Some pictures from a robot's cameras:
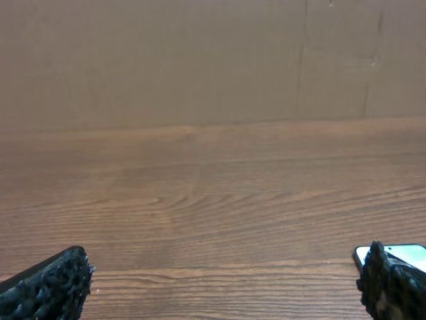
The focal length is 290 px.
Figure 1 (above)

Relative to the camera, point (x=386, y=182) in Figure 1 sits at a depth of 40 centimetres.
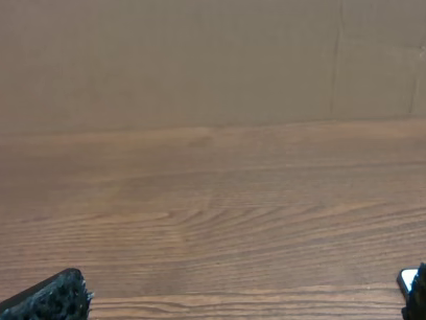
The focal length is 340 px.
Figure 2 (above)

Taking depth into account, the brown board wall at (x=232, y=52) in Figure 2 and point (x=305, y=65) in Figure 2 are 12 centimetres apart.
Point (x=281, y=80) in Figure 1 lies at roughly 58 centimetres from the camera.
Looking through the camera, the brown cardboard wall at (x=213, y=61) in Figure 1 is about 56 centimetres away.
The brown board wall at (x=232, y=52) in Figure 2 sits 57 centimetres from the camera.
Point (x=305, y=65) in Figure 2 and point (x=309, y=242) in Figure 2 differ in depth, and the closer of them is point (x=309, y=242) in Figure 2.
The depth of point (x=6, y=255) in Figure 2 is 38 centimetres.
